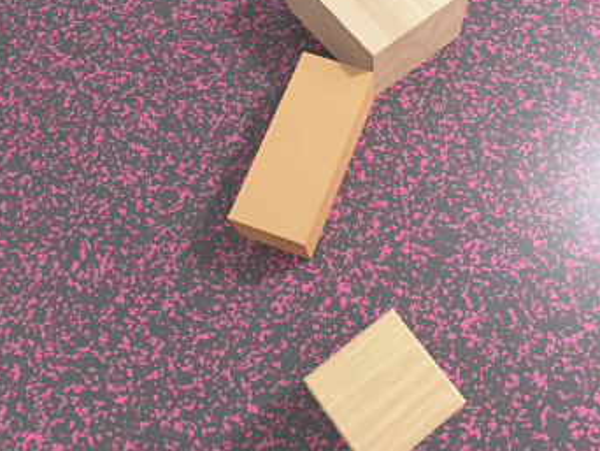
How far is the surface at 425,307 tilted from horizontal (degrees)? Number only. 0
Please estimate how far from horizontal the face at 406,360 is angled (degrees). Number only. 0
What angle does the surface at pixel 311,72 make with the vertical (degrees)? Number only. 90
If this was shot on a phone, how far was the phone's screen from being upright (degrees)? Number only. 72
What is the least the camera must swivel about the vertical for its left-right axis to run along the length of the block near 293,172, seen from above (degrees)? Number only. 68
